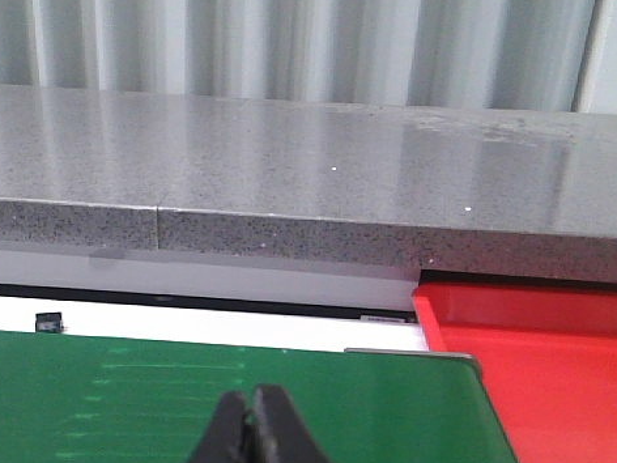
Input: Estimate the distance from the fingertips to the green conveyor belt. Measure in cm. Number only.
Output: 23
